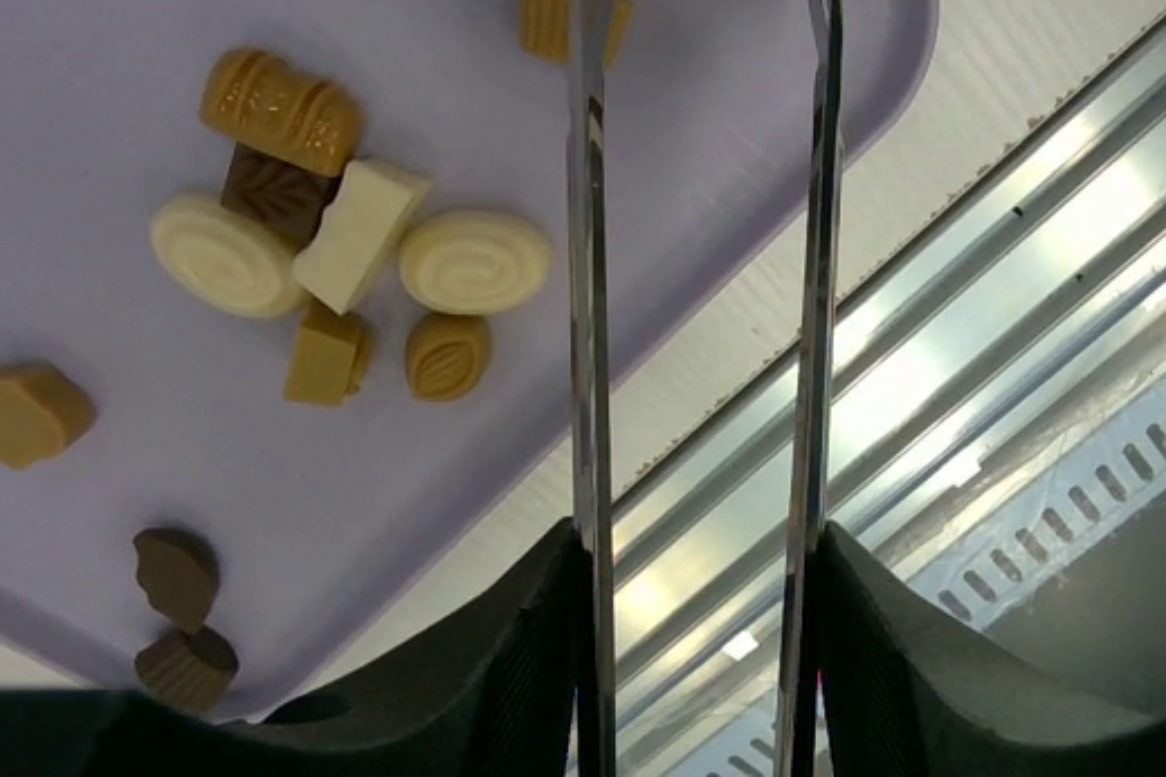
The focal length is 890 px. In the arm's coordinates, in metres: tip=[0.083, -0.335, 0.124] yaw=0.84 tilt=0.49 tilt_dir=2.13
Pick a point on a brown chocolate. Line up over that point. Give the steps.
Brown chocolate: pixel (277, 194)
Where the gripper would land: (645, 363)
Error right in the picture ≈ -0.085 m
Error up in the picture ≈ 0.047 m
Picture right, in the arm's axes = (cos(yaw), sin(yaw)) = (cos(0.84), sin(0.84)) = (0.667, 0.745)
Picture up, in the arm's axes = (-sin(yaw), cos(yaw)) = (-0.745, 0.667)
Move = error right × picture right + error up × picture up = -0.085 × (0.667, 0.745) + 0.047 × (-0.745, 0.667) = (-0.092, -0.032) m
Goal = tip + move = (0.083, -0.335) + (-0.092, -0.032) = (-0.009, -0.367) m
Length of the move = √((-0.092)² + (-0.032)²) = 0.097 m
Lined up to begin with (within 0.02 m)? 0.097 ≥ 0.02, so no
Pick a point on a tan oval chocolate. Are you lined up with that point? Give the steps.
Tan oval chocolate: pixel (448, 351)
Where the gripper would land: (645, 363)
Error right in the picture ≈ -0.051 m
Error up in the picture ≈ 0.007 m
Picture right, in the arm's axes = (cos(yaw), sin(yaw)) = (cos(0.84), sin(0.84)) = (0.667, 0.745)
Picture up, in the arm's axes = (-sin(yaw), cos(yaw)) = (-0.745, 0.667)
Move = error right × picture right + error up × picture up = -0.051 × (0.667, 0.745) + 0.007 × (-0.745, 0.667) = (-0.039, -0.033) m
Goal = tip + move = (0.083, -0.335) + (-0.039, -0.033) = (0.044, -0.368) m
Length of the move = √((-0.039)² + (-0.033)²) = 0.051 m
Lined up (within 0.02 m)? 0.051 ≥ 0.02, so no
